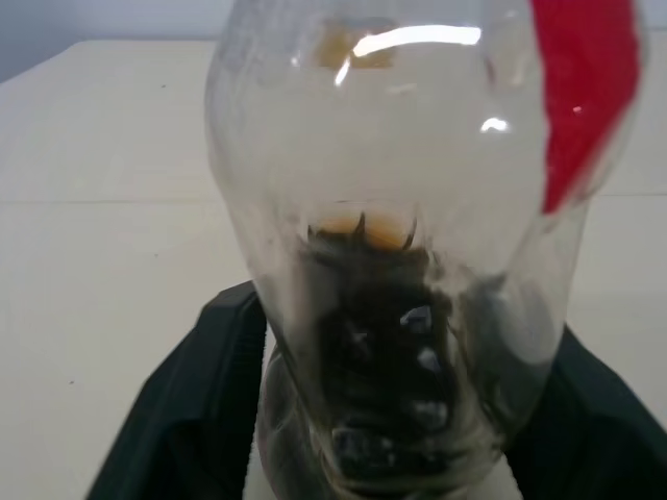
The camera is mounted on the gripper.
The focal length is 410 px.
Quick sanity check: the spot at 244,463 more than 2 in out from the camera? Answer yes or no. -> yes
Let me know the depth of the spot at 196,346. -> 6.8 cm
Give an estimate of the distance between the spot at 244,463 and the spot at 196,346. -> 2.1 cm
